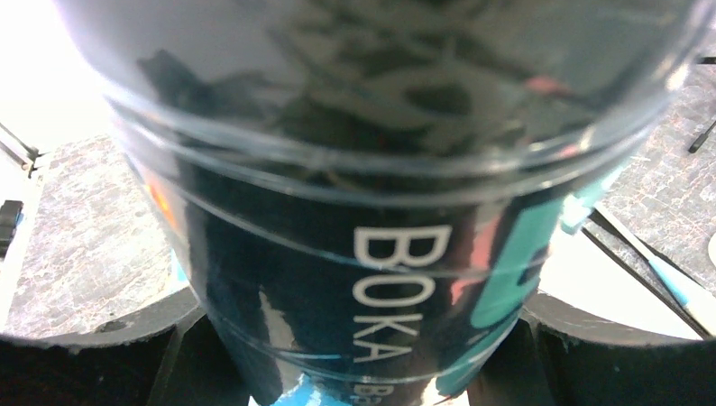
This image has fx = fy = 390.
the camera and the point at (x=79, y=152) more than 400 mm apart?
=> yes
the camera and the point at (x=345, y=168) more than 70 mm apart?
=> no
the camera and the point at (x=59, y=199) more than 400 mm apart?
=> yes
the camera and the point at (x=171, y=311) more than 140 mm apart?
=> no
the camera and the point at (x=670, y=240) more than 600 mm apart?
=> no
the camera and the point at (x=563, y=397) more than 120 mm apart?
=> no
